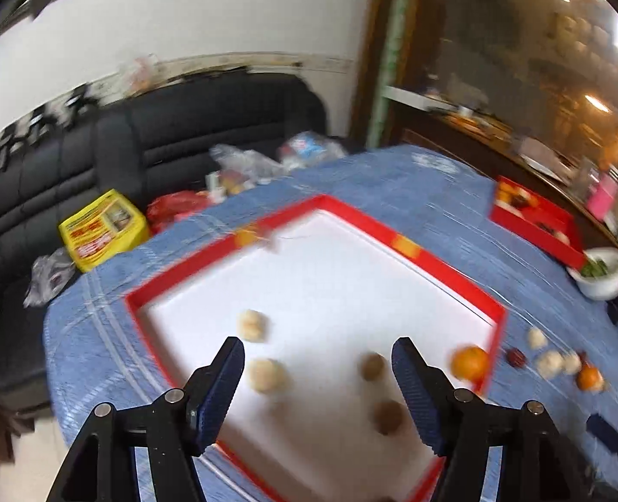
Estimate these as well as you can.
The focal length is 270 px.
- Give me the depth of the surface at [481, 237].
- 36.9 centimeters
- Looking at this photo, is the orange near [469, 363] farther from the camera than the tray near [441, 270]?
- no
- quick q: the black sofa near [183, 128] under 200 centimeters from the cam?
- yes
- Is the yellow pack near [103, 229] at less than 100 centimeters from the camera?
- yes
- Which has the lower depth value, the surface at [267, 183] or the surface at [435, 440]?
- the surface at [435, 440]
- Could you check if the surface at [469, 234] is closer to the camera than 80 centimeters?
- yes
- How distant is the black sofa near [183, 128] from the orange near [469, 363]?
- 109.8 centimeters
